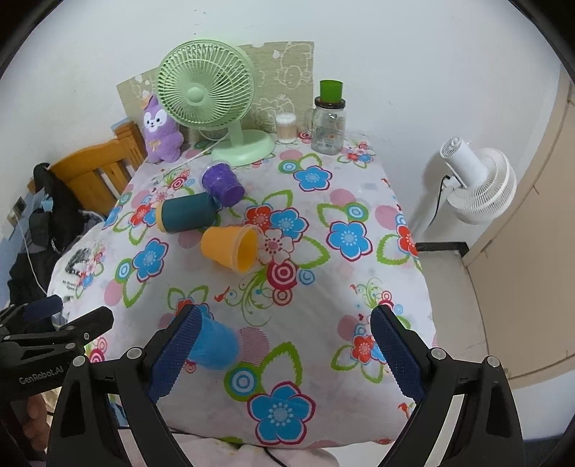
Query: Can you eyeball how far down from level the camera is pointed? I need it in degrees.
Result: 52°
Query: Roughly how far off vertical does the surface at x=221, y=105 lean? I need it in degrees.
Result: 16°
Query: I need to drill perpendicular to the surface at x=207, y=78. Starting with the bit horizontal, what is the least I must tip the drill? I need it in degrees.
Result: 10°
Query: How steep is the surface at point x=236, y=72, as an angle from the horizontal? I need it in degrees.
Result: 86°
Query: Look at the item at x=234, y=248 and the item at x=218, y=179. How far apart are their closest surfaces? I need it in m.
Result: 0.085 metres
